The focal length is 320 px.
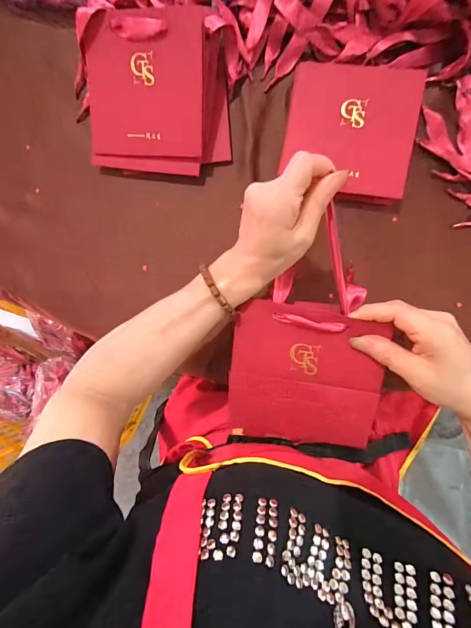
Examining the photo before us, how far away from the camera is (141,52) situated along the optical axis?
35.6cm

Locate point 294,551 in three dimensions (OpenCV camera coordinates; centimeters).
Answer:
(3.2, 12.7, 17.1)

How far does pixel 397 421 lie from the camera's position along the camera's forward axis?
1.620 ft

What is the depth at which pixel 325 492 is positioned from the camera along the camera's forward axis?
21.4 cm

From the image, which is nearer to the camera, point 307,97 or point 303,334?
point 303,334

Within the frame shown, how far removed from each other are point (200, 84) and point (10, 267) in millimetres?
338

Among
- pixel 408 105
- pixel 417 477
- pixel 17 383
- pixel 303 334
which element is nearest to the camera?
pixel 303 334

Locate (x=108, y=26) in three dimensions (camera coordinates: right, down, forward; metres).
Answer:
(-0.137, -0.312, 0.351)

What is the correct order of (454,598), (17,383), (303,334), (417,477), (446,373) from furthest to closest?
(417,477) → (17,383) → (303,334) → (446,373) → (454,598)

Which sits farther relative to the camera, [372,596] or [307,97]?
[307,97]

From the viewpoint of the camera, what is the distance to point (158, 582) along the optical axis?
154 millimetres

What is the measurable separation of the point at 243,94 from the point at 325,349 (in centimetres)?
34.3

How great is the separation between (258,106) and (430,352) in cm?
35.6

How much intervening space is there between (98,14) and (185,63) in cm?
10.6

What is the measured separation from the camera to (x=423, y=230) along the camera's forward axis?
380mm

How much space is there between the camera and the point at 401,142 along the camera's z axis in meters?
0.353

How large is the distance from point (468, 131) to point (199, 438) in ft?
1.595

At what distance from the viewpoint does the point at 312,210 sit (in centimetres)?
24.6

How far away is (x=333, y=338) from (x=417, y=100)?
0.287 metres

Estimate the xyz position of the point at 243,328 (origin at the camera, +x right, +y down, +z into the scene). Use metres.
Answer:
(0.008, 0.014, 0.306)

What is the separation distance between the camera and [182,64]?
0.351 meters

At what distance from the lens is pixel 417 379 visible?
252 millimetres

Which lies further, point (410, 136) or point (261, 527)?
point (410, 136)
